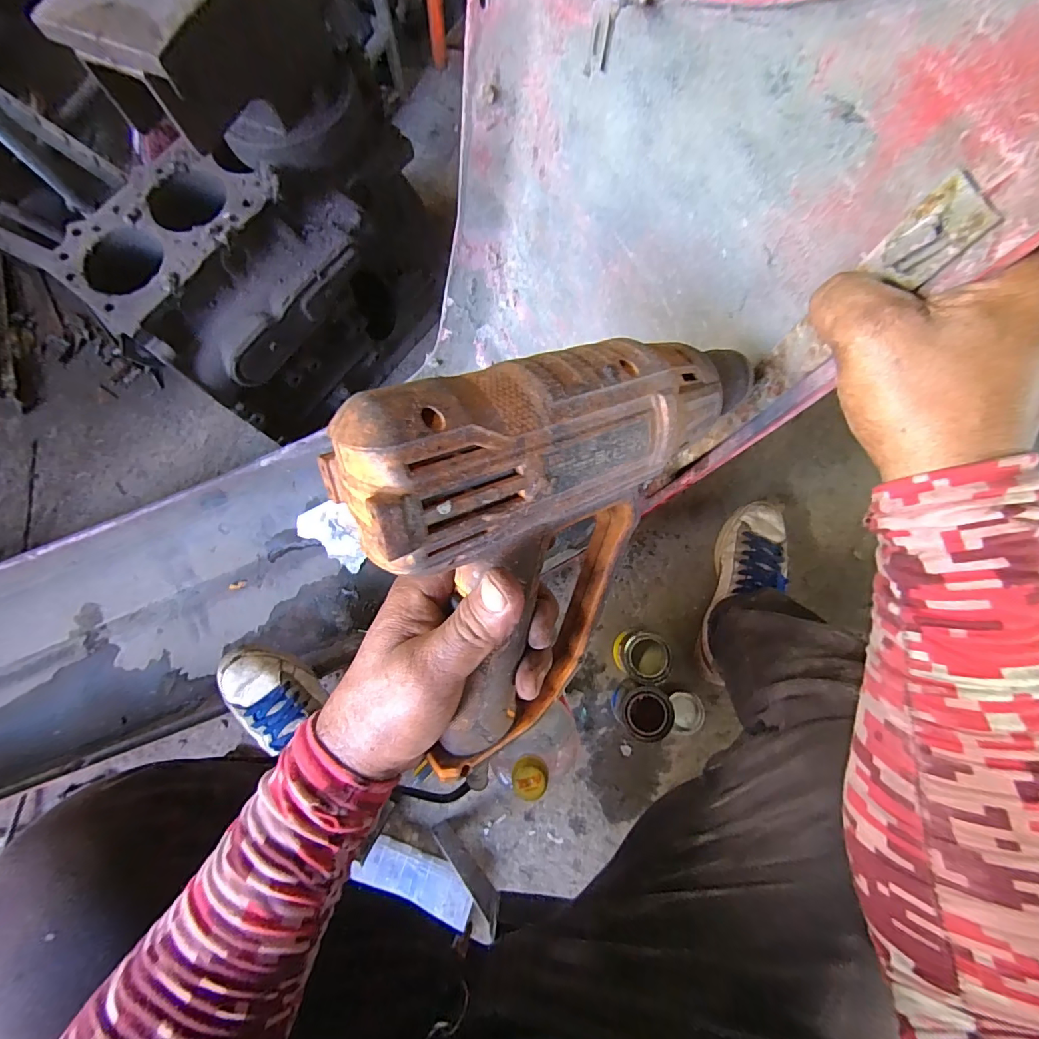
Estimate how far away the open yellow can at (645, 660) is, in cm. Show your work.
Opposite edges: (612, 657), (671, 657)
True size ~ 8.6 cm
Size in pixels = 671 - 612 = 59 px
Focal length ~ 460 px
Distance from the camera = focal length * true size / size in pixels = 460 * 8.6 / 59 = 67.1 cm
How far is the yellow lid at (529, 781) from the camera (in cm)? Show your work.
Opposite edges: (529, 755), (529, 801)
True size ~ 3.8 cm
Size in pixels = 801 - 755 = 46 px
Distance from the camera = focal length * true size / size in pixels = 460 * 3.8 / 46 = 38.0 cm
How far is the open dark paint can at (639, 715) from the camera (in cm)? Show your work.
Opposite edges: (612, 711), (674, 712)
True size ~ 8.9 cm
Size in pixels = sqrt((674 - 612)**2 + (712 - 711)**2) = 62 px
Distance from the camera = focal length * true size / size in pixels = 460 * 8.9 / 62 = 66.0 cm
